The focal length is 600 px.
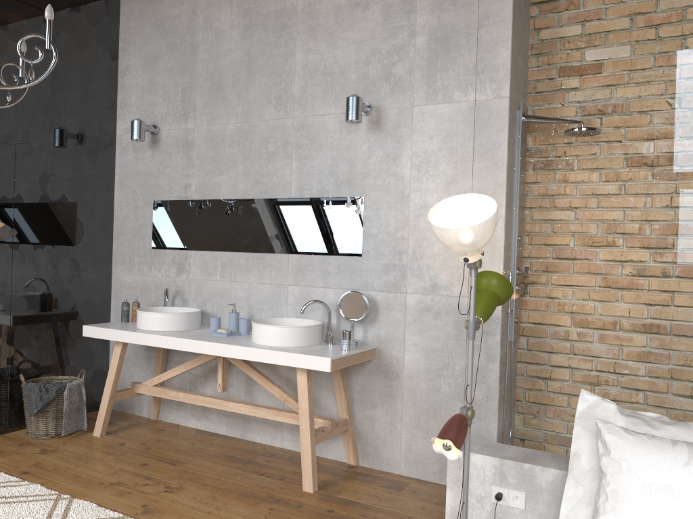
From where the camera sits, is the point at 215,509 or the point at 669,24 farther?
the point at 215,509

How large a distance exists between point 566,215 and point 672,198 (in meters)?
0.41

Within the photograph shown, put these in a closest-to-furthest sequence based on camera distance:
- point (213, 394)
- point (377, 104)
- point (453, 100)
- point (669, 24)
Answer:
point (669, 24)
point (453, 100)
point (377, 104)
point (213, 394)

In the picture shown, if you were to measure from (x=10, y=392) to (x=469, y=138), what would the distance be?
11.6ft

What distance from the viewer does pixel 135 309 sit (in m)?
4.44

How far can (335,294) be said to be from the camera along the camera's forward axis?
3.87 m

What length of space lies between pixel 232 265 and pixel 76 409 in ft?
4.80

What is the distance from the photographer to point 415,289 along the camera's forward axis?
11.8ft

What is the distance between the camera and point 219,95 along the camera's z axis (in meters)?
4.35

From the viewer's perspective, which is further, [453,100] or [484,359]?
[453,100]

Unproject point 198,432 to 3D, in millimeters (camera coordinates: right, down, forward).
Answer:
(-1070, 1251, 4343)

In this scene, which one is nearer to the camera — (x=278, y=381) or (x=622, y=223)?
(x=622, y=223)

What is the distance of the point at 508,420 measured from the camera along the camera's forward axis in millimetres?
2696

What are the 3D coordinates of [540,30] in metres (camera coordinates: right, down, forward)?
(0.85, -1.01, 2.64)

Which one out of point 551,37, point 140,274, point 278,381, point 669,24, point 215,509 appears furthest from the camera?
point 140,274

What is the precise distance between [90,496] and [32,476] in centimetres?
49

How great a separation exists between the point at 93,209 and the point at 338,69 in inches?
89.2

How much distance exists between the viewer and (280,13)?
13.4 feet

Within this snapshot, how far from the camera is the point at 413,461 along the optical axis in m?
3.59

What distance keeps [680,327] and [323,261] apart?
2.14 metres

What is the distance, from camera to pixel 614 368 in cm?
249

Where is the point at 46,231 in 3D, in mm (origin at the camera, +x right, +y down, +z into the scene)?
(-2184, -204, 4367)

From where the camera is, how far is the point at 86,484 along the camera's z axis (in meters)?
3.32
